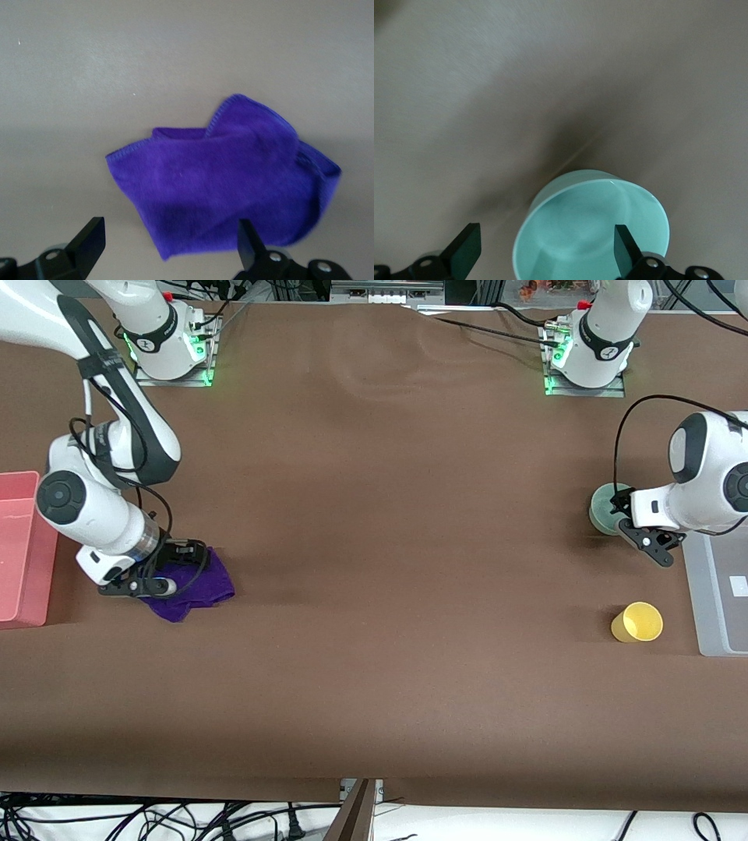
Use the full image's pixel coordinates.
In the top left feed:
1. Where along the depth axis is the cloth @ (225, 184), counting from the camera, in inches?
Roughly 7.6 in
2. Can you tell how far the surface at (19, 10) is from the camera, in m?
Roughly 0.222 m
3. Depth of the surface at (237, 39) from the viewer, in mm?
Roughly 209 mm
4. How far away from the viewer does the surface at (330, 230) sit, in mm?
Roughly 229 mm
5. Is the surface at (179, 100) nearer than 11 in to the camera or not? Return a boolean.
True
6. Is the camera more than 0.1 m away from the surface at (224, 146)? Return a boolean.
True
